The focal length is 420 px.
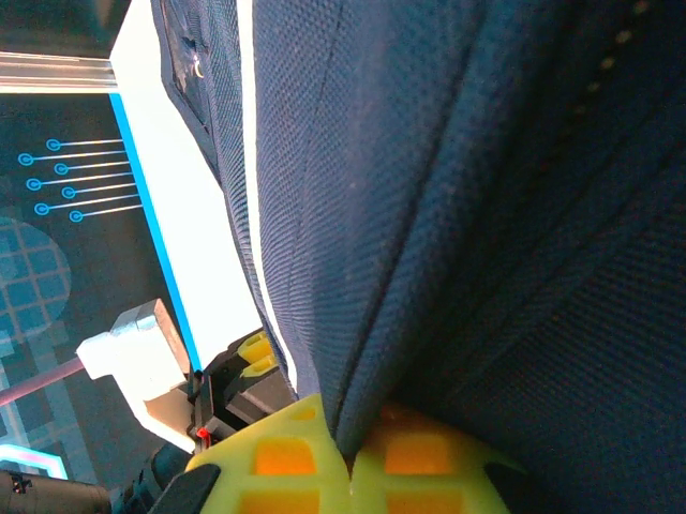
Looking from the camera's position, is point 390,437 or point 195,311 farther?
point 195,311

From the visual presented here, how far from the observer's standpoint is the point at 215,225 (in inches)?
18.95

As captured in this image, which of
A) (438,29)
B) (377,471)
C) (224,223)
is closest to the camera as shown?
(438,29)

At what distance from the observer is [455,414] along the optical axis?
6.5 cm

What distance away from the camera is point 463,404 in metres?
0.063

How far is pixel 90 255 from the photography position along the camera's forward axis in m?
0.637

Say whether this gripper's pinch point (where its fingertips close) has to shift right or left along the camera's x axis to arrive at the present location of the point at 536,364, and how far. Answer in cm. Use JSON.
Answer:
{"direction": "right", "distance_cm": 2.3}

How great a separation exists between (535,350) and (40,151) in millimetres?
750

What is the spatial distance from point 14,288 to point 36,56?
32.9cm

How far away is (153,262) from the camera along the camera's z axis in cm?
69.3

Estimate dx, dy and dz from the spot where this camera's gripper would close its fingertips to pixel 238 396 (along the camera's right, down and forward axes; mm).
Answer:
(-56, 36, 123)

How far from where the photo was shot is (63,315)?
0.607 metres

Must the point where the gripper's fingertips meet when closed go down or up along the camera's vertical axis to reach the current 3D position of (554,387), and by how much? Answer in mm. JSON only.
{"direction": "up", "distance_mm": 19}

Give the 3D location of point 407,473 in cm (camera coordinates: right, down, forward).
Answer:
(0.9, 3.0, 5.9)

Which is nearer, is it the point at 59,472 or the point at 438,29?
the point at 438,29

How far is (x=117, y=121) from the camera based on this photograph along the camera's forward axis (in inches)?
26.75

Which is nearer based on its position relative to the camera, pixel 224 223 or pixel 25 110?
pixel 224 223

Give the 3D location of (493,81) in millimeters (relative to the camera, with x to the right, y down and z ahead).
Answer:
(13, -15, 35)

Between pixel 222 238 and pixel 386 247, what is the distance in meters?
0.454

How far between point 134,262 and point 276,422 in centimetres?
68.5

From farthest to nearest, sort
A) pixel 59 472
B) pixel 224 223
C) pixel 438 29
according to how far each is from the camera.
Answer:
1. pixel 59 472
2. pixel 224 223
3. pixel 438 29

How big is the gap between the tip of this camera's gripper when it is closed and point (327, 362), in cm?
3.4

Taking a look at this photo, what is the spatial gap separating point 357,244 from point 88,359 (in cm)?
21.0

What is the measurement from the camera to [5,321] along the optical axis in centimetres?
56.5

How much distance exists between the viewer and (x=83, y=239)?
2.076 ft

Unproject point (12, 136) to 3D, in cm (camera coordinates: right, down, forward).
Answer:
(-47.2, -17.8, 59.0)
